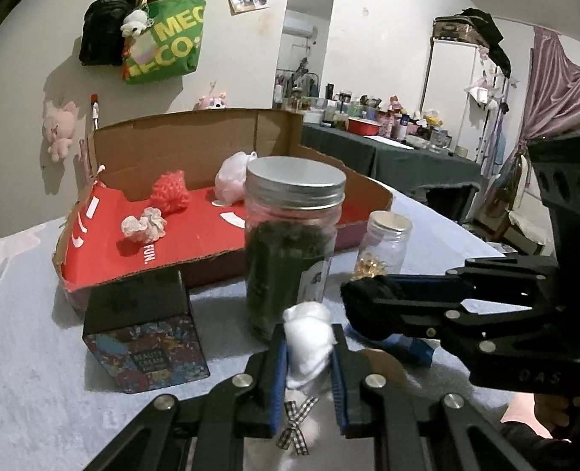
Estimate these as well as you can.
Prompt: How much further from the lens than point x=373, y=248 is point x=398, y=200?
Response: about 11.1 in

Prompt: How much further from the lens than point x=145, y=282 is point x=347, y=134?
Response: about 37.8 in

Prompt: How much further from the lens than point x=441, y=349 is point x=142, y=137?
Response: about 6.4 in

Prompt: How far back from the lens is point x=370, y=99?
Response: about 55.5 in

